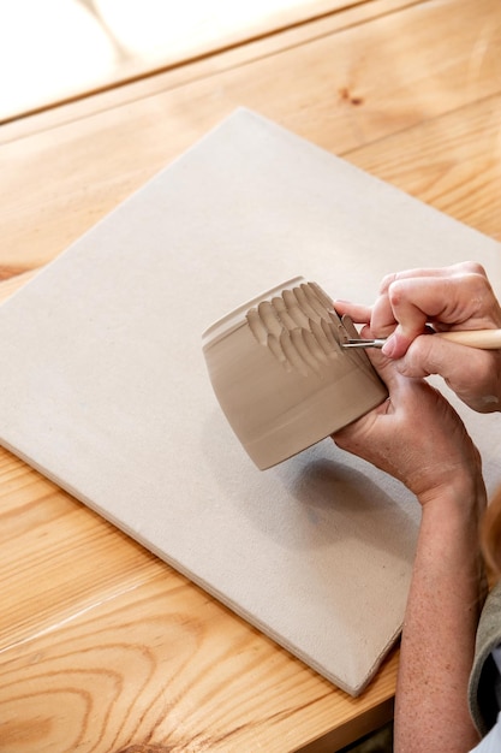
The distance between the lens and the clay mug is 82.1 centimetres.
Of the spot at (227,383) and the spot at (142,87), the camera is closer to the spot at (227,383).
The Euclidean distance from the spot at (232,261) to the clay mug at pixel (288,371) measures 16.0 centimetres.
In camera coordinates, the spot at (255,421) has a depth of 82.3 centimetres.
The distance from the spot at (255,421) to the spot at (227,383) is 2.6 centimetres.
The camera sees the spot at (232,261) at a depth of 96.0 centimetres.
